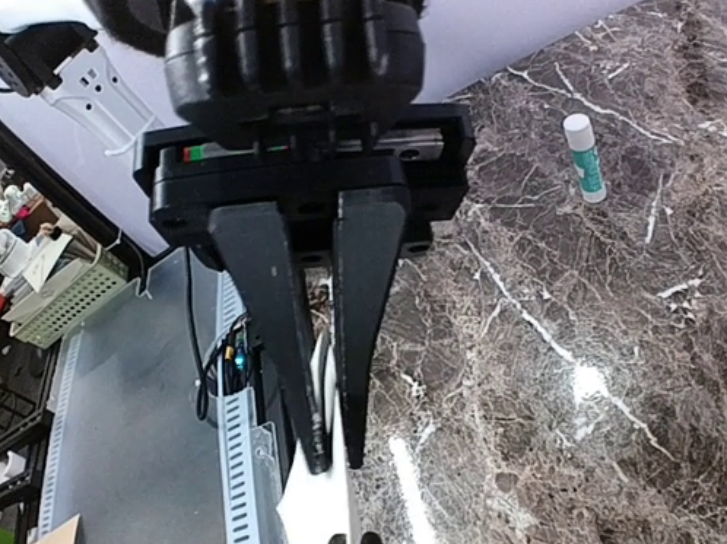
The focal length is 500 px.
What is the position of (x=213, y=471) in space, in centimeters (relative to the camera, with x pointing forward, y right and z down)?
(45.7, -14.9, 19.9)

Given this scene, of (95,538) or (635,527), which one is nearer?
(635,527)

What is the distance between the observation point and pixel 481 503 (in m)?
0.324

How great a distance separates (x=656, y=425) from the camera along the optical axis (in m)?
0.294

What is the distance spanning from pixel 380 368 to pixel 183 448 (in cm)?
24.2

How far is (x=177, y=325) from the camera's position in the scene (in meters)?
0.639

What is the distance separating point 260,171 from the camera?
13.1 cm

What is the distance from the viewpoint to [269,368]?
0.507m

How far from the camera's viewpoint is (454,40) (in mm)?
634

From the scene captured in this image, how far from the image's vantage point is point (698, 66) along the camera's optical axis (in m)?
0.463

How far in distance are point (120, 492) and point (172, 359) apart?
18.3 centimetres

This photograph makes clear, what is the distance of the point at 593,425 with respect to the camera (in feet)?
1.046

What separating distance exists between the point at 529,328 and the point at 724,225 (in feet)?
0.647

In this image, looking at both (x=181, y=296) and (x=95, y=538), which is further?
(x=181, y=296)

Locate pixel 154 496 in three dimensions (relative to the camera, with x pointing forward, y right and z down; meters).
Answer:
(0.476, -0.229, 0.244)

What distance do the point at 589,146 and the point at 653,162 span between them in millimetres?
97

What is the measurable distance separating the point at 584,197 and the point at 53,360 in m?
0.886

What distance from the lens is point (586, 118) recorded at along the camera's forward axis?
378mm

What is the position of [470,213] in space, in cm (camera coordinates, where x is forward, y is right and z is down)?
(50.4, 11.0, -6.0)

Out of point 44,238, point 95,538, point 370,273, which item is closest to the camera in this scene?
point 370,273

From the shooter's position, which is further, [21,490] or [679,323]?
[21,490]

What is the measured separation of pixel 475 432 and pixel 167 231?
0.297 meters

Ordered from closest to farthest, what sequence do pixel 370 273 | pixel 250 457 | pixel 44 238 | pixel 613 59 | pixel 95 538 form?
pixel 370 273
pixel 250 457
pixel 95 538
pixel 613 59
pixel 44 238
